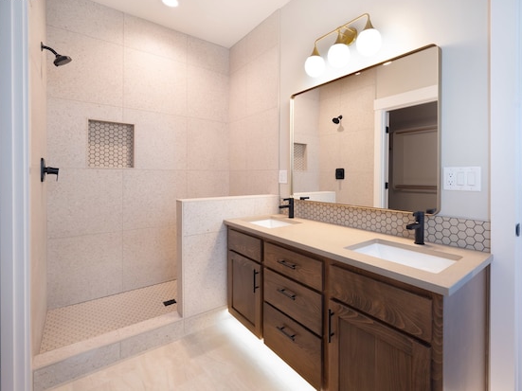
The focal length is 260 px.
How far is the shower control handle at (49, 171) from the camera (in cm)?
172.6
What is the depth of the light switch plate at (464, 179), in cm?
127.7
